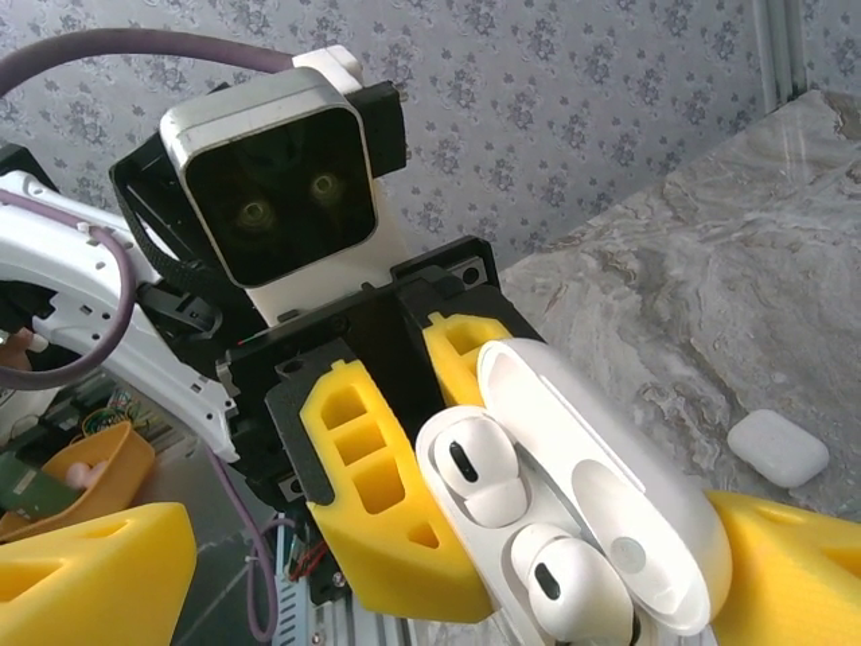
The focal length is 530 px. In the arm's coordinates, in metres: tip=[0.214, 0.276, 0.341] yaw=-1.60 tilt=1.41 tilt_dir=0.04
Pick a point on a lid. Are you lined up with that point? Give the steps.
Lid: pixel (545, 417)
Spot straight below the gripper: (466, 556)
Error right in the image ≈ 0.025 m
Error up in the image ≈ 0.008 m
Image right, in the arm's axes = (cos(yaw), sin(yaw)) = (cos(-1.60), sin(-1.60)) = (-0.029, -1.000)
Image up, in the arm's axes = (-sin(yaw), cos(yaw)) = (1.000, -0.029)
Move = error right × image right + error up × image up = 0.025 × (-0.029, -1.000) + 0.008 × (1.000, -0.029) = (0.007, -0.025) m
New position = tip + move = (0.214, 0.276) + (0.007, -0.025) = (0.221, 0.251) m
Distance to move = √(0.007² + (-0.025)²) = 0.026 m
Lined up (within 0.02 m)? 0.026 ≥ 0.02, so no
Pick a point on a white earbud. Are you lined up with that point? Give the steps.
White earbud: pixel (474, 451)
Spot straight below the gripper: (466, 556)
Error right in the image ≈ 0.010 m
Error up in the image ≈ 0.008 m
Image right, in the arm's axes = (cos(yaw), sin(yaw)) = (cos(-1.60), sin(-1.60)) = (-0.029, -1.000)
Image up, in the arm's axes = (-sin(yaw), cos(yaw)) = (1.000, -0.029)
Move = error right × image right + error up × image up = 0.010 × (-0.029, -1.000) + 0.008 × (1.000, -0.029) = (0.008, -0.010) m
New position = tip + move = (0.214, 0.276) + (0.008, -0.010) = (0.222, 0.266) m
Distance to move = √(0.008² + (-0.010)²) = 0.013 m
Lined up (within 0.02 m)? 0.013 < 0.02, so yes
